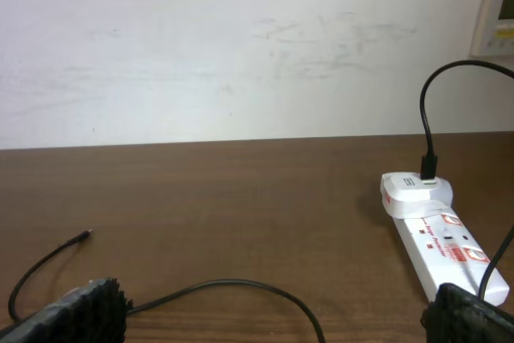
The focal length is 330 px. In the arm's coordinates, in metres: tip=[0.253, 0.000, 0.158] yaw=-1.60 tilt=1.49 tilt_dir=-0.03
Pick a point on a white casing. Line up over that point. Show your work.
White casing: pixel (448, 258)
Where the gripper would land: below the picture
Error right in the picture ≈ 0.150 m
Error up in the picture ≈ 0.162 m
Picture right, in the arm's axes = (cos(yaw), sin(yaw)) = (cos(-1.60), sin(-1.60)) = (-0.029, -1.000)
Picture up, in the arm's axes = (-sin(yaw), cos(yaw)) = (1.000, -0.029)
Move = error right × picture right + error up × picture up = 0.150 × (-0.029, -1.000) + 0.162 × (1.000, -0.029) = (0.158, -0.155) m
Goal = tip + move = (0.253, 0.000) + (0.158, -0.155) = (0.411, -0.155) m
Length of the move = √(0.158² + (-0.155)²) = 0.221 m
Lined up before the move (within 0.02 m)? 0.221 ≥ 0.02, so no
